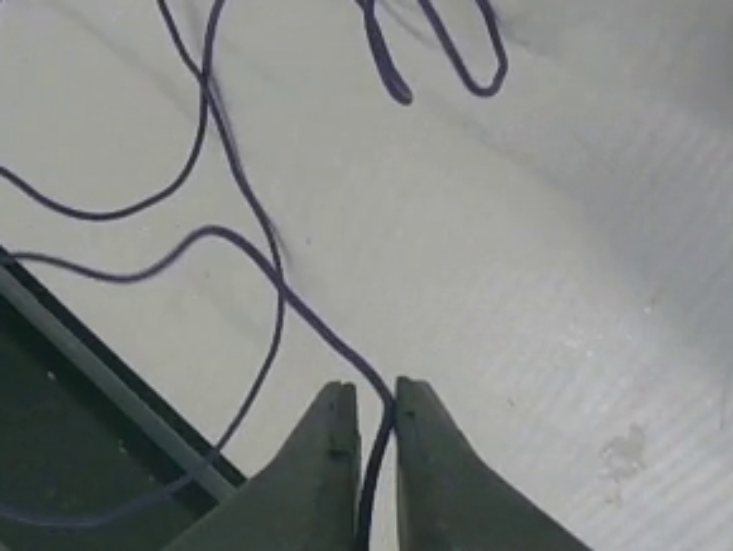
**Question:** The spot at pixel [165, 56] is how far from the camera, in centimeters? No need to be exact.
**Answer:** around 26 centimeters

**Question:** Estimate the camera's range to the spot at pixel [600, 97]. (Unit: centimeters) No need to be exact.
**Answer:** around 20 centimeters

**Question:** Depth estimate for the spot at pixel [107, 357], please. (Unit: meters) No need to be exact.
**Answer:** around 0.35 meters

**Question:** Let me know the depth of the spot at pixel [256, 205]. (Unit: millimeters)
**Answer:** around 267 millimeters

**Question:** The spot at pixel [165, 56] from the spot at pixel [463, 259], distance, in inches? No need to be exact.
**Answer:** around 4 inches

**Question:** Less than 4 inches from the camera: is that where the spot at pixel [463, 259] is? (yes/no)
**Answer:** no

